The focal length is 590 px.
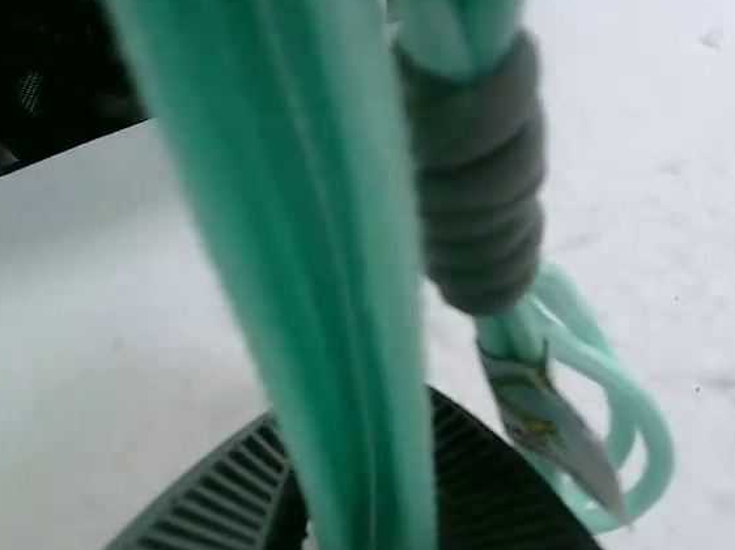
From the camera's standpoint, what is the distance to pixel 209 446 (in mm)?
265

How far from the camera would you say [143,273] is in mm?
344

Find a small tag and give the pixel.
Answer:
(546, 421)

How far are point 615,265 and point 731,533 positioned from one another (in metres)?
0.126

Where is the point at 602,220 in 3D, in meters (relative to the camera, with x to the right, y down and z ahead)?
(0.121, -0.028, 0.307)

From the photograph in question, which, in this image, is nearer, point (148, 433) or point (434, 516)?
point (434, 516)

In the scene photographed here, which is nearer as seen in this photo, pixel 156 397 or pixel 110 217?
pixel 156 397

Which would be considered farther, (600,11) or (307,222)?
(600,11)

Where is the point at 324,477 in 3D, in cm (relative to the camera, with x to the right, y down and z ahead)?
(-0.7, 3.3, 9.5)

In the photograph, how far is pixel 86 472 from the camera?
10.60 inches

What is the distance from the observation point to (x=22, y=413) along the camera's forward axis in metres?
0.297

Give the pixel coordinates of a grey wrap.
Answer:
(480,194)

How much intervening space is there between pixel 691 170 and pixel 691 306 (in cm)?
9.0

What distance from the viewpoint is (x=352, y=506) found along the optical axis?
0.312 feet

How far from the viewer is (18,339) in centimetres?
33.0

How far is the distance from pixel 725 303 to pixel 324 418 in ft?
0.781

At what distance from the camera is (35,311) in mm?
341

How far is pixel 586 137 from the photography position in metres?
0.348

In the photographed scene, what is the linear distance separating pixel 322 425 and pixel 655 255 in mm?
246
